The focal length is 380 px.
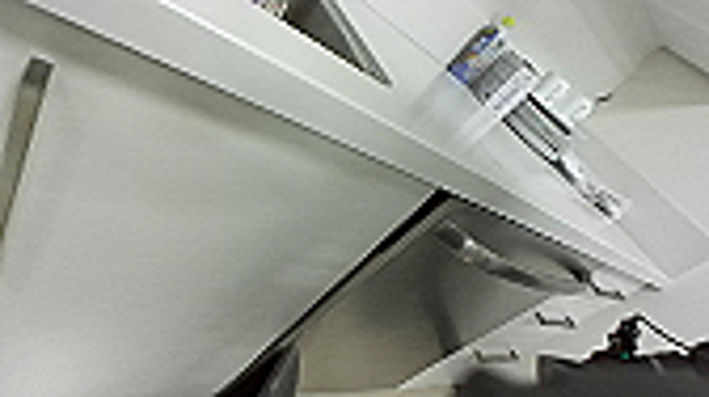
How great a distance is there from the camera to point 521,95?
101.5 centimetres

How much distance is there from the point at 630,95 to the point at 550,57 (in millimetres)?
376

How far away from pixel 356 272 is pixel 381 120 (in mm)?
314

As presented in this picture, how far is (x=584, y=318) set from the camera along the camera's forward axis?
3.976 feet

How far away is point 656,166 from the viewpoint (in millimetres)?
1233

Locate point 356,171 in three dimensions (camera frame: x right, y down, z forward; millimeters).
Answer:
(3, -30, 422)

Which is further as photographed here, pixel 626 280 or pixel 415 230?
pixel 626 280

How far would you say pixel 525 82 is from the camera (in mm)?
998

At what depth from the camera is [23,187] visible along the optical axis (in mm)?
325

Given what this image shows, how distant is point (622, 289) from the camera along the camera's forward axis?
3.544 ft

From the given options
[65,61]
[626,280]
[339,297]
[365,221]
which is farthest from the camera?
[626,280]

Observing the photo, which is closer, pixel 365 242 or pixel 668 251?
pixel 365 242

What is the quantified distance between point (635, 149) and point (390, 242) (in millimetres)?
1175

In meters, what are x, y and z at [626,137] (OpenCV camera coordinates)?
(0.935, -0.208, 1.315)

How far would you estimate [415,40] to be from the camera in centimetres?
103.1

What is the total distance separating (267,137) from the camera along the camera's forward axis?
13.80 inches

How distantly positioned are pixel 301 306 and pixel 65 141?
0.425 m
